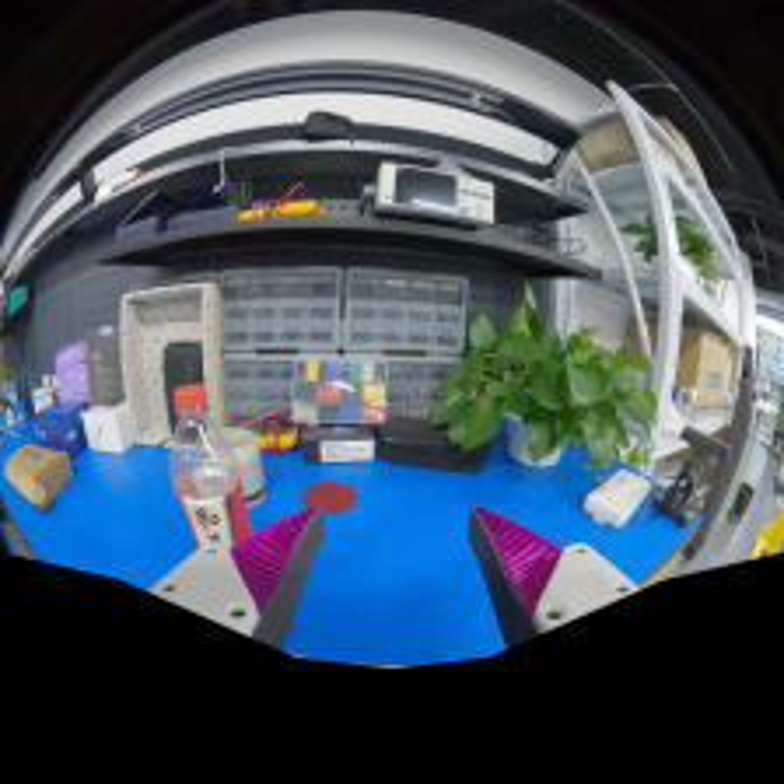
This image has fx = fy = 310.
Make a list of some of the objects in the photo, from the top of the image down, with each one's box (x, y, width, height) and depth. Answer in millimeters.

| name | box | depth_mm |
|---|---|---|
| green potted plant | [430, 284, 228, 185] | 413 |
| plastic bottle with red cap | [172, 385, 80, 165] | 194 |
| black case | [378, 416, 112, 56] | 556 |
| white jar | [220, 427, 46, 73] | 393 |
| white small box | [584, 469, 67, 59] | 394 |
| red round coaster | [304, 483, 53, 31] | 457 |

